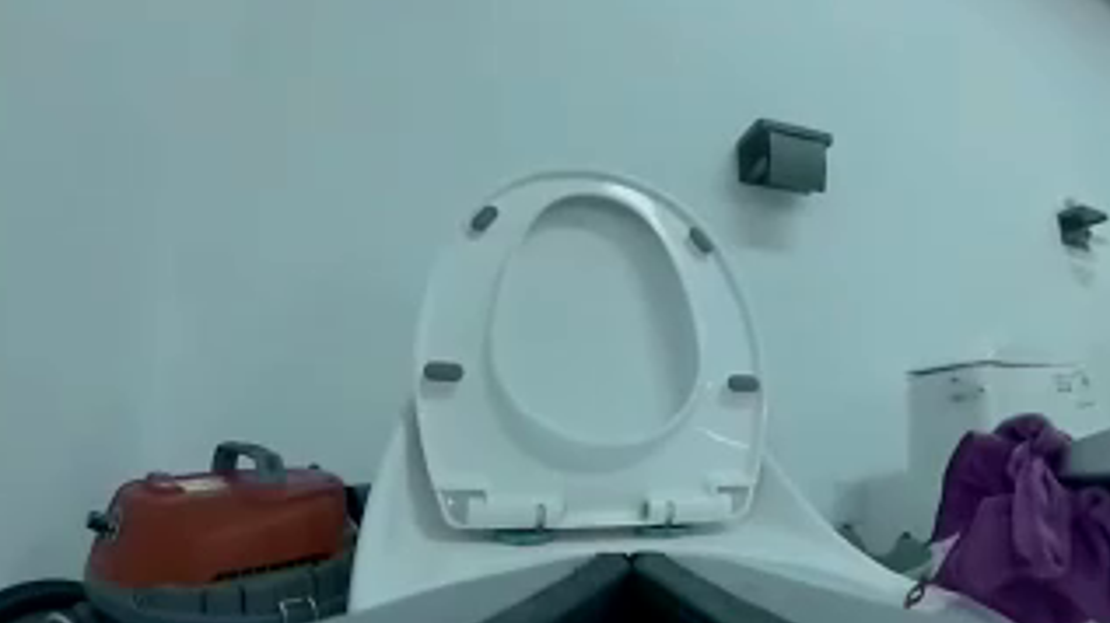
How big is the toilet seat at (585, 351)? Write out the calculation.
Real size ≈ 36.1 cm
Edge pixels: (418, 351), (758, 351)
Size in the image = 758 - 418 = 340 px
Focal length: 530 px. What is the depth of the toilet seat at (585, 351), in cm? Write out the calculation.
Distance from the camera = focal length * real size / size in the image = 530 * 36.1 / 340 = 56.3 cm
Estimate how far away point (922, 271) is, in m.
1.16
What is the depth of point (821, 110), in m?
1.17
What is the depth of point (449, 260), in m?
0.54
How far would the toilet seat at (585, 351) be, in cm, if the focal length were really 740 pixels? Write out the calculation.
Distance from the camera = focal length * real size / size in the image = 740 * 36.1 / 340 = 78.6 cm
